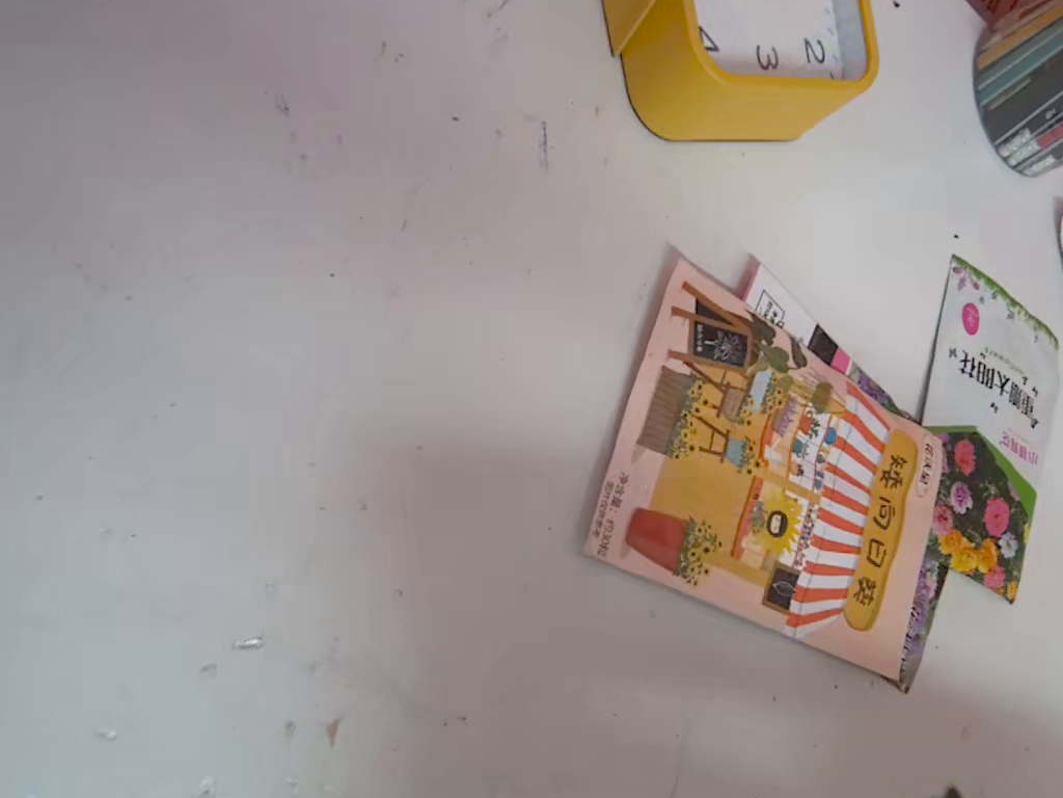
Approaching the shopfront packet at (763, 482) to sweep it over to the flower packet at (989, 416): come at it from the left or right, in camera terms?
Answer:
Left.
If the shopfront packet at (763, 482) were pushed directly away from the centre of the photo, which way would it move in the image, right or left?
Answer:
Right.
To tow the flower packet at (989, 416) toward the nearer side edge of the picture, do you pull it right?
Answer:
Yes.
